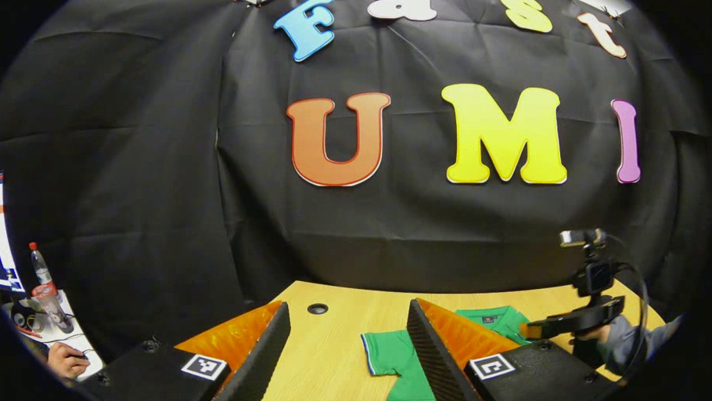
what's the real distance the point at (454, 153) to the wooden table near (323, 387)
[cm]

65.4 centimetres.

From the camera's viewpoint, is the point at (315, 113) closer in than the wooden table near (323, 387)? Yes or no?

No.

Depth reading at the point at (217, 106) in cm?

75.3 centimetres.

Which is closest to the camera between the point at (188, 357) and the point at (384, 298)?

The point at (188, 357).

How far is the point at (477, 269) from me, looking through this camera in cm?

59.6 centimetres.

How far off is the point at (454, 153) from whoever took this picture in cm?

61.0 centimetres.

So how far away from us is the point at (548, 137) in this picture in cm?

51.0 centimetres.

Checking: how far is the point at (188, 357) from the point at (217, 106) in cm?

94.2 centimetres.

